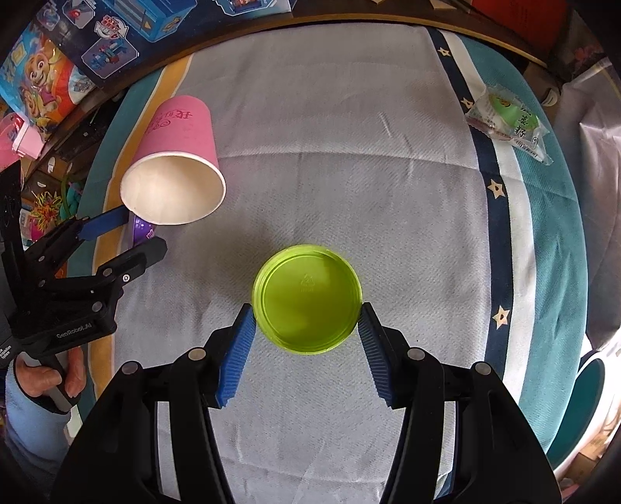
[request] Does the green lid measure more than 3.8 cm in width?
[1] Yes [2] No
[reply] [1]
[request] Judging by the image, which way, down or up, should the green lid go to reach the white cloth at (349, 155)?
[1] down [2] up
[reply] [2]
